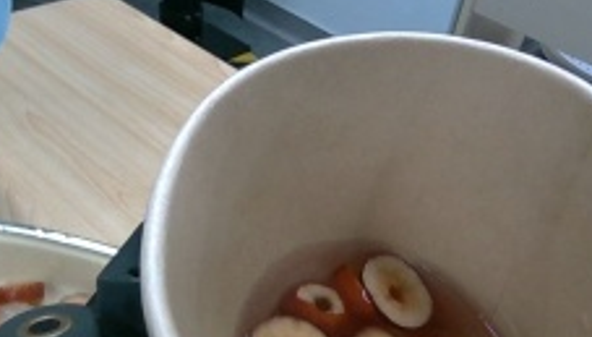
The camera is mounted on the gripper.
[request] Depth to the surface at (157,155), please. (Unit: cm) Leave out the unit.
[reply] 45.1
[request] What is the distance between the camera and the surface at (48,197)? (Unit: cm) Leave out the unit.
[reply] 40.3
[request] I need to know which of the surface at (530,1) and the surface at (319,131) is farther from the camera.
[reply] surface at (530,1)
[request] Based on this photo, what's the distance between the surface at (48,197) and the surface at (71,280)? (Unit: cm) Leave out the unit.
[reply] 20.9
